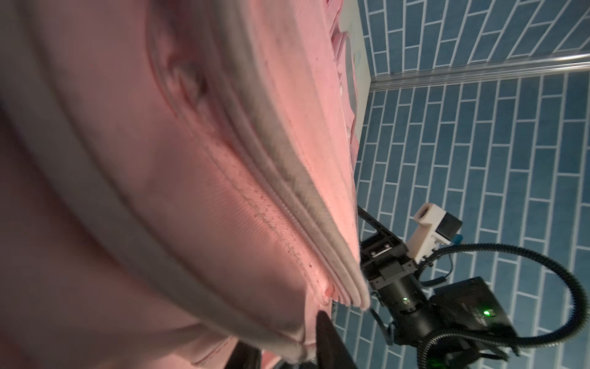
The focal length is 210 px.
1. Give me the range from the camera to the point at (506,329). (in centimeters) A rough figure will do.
Roughly 23cm.
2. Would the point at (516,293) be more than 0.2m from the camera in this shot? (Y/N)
Y.
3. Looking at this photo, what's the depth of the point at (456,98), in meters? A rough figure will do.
Roughly 0.63m.
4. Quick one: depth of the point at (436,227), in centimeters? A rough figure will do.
Roughly 27cm.
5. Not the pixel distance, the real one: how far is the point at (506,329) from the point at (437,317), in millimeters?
Roughly 62mm.
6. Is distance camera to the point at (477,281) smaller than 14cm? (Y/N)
N.
